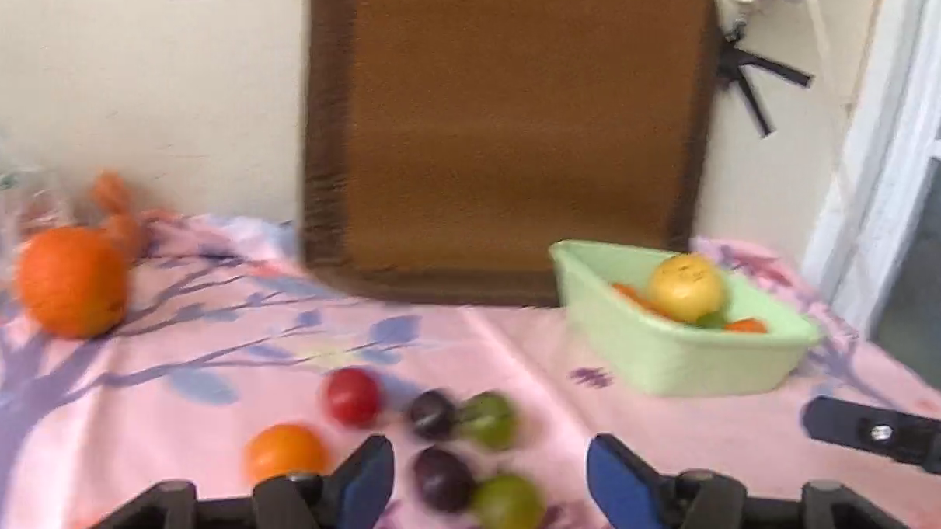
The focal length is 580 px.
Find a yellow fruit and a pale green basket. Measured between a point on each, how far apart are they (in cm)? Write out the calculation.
Yellow fruit: at (685, 284), depth ≈ 44.4 cm
Pale green basket: at (688, 358), depth ≈ 33.4 cm
Difference in the image plane ≈ 6.1 cm
Depth difference = 44.4 − 33.4 = 11.0 cm
Total distance = √(difference in the image plane² + depth difference²) = √(6.1² + 11.0²) = 12.6 cm
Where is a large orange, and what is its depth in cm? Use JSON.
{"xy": [71, 282], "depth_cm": 24.5}
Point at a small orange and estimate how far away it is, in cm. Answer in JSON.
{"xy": [285, 453], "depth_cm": 20.2}
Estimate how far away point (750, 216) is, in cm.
64.6
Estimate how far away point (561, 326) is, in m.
0.424
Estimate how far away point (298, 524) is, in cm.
8.2
